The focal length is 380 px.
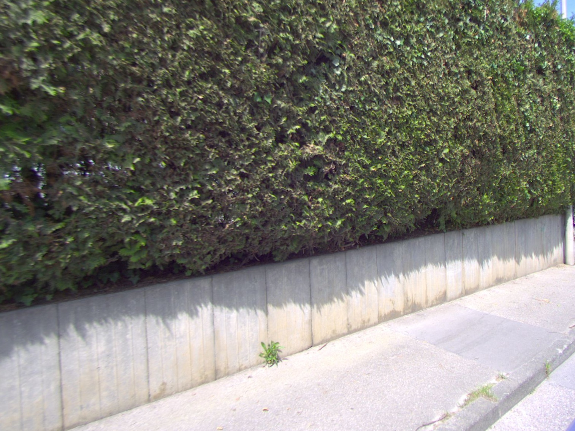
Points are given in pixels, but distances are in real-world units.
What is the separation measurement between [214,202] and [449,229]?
375 cm

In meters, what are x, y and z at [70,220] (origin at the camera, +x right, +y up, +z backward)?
(-1.24, -0.03, -2.22)

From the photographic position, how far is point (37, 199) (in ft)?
7.22

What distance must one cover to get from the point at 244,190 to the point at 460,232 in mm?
3716

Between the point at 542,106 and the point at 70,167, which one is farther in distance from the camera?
the point at 542,106

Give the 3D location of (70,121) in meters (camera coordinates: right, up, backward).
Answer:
(-1.17, 0.49, -2.09)

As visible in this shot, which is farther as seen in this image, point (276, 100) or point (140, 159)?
point (276, 100)

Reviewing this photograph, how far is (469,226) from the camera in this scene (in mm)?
5409

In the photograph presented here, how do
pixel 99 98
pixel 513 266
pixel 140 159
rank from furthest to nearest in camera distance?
1. pixel 513 266
2. pixel 140 159
3. pixel 99 98

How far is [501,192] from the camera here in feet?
18.5

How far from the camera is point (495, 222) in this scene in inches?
236

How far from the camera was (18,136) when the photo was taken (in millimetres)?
1958

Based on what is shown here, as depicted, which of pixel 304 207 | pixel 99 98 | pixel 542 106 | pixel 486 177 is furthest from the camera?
pixel 542 106

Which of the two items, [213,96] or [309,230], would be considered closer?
[213,96]

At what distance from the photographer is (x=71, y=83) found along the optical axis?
205cm

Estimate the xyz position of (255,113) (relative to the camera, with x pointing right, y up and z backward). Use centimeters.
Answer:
(-23, 71, -274)

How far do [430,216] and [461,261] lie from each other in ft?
2.49

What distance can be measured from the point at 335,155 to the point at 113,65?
1.83 meters

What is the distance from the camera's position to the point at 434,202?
447 cm

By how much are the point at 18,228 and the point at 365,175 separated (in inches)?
106

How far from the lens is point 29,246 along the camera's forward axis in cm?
211

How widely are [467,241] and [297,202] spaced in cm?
342

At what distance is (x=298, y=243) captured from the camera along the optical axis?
11.7 feet
